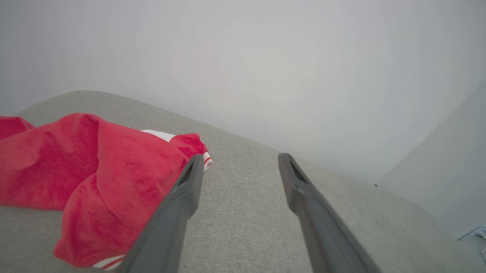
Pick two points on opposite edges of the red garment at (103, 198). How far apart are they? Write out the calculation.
Real span ≈ 12.4 cm
Edges: (103, 120), (103, 259)
Apparent span = 259 - 120 = 139 px
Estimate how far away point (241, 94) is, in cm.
57.1
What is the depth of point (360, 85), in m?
0.568
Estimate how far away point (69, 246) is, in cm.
14.4
